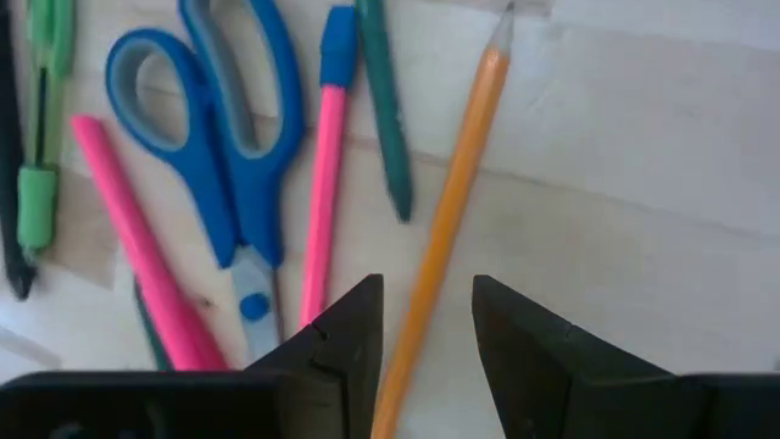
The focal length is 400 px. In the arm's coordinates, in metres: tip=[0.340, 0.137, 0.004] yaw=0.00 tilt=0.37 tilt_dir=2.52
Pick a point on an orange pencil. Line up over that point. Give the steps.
Orange pencil: pixel (455, 182)
Spot straight below the gripper: (440, 273)
Error right in the picture ≈ 0.004 m
Error up in the picture ≈ 0.029 m
Picture right, in the arm's axes = (cos(yaw), sin(yaw)) = (cos(0.00), sin(0.00)) = (1.000, 0.000)
Picture up, in the arm's axes = (-sin(yaw), cos(yaw)) = (0.000, 1.000)
Move = error right * picture right + error up * picture up = 0.004 * (1.000, 0.000) + 0.029 * (0.000, 1.000) = (0.004, 0.029) m
Target = tip + move = (0.340, 0.137) + (0.004, 0.029) = (0.344, 0.166) m
Distance to move = sqrt(0.004^2 + 0.029^2) = 0.029 m
Lined up before moving (within 0.02 m)? 0.029 >= 0.02, so no
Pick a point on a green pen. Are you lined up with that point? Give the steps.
Green pen: pixel (385, 110)
Spot straight below the gripper: (440, 273)
Error right in the picture ≈ -0.018 m
Error up in the picture ≈ 0.051 m
Picture right, in the arm's axes = (cos(yaw), sin(yaw)) = (cos(0.00), sin(0.00)) = (1.000, 0.000)
Picture up, in the arm's axes = (-sin(yaw), cos(yaw)) = (0.000, 1.000)
Move = error right * picture right + error up * picture up = -0.018 * (1.000, 0.000) + 0.051 * (0.000, 1.000) = (-0.018, 0.051) m
Target = tip + move = (0.340, 0.137) + (-0.018, 0.051) = (0.322, 0.188) m
Distance to move = sqrt((-0.018)^2 + 0.051^2) = 0.054 m
Lined up (within 0.02 m)? 0.054 >= 0.02, so no
